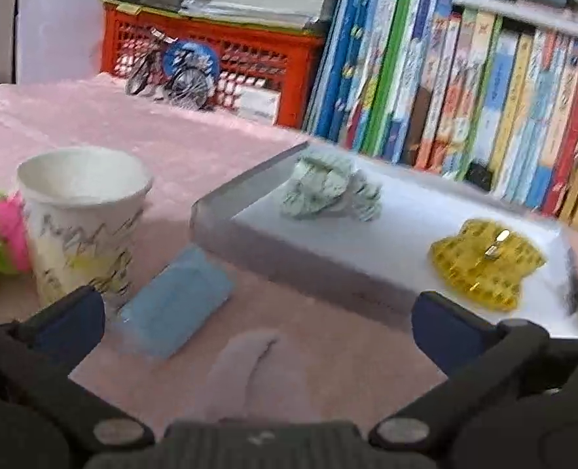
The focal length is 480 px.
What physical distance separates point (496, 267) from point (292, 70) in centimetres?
39.3

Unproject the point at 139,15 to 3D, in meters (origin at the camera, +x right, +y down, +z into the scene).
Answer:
(-0.232, -0.337, 0.678)

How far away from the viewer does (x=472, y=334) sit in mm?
102

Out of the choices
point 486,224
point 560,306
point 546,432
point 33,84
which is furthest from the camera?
point 33,84

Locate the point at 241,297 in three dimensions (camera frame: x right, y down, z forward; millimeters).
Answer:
(-31, 42, 322)

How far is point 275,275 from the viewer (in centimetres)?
34.1

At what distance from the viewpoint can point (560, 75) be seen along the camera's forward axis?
20.70 inches

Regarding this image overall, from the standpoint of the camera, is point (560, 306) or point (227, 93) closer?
point (560, 306)

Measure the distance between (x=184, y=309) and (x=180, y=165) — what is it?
0.249 m

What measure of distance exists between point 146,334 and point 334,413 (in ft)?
0.361

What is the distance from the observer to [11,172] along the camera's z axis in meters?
0.404

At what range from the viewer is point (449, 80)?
1.931 ft

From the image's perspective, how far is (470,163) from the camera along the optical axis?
62.7cm

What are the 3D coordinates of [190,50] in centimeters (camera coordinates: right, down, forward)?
(-14.3, -26.6, 66.2)

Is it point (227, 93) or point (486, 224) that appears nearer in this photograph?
point (486, 224)

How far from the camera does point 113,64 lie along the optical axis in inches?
29.30

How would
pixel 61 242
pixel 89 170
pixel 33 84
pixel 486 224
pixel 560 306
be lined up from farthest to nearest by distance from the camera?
pixel 33 84 → pixel 486 224 → pixel 560 306 → pixel 89 170 → pixel 61 242

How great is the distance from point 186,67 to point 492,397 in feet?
2.223

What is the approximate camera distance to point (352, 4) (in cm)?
57.2

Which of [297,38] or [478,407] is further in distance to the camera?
[297,38]

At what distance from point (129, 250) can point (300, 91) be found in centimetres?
43.3

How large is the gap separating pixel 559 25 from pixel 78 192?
55.6cm

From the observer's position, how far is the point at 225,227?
0.343 m
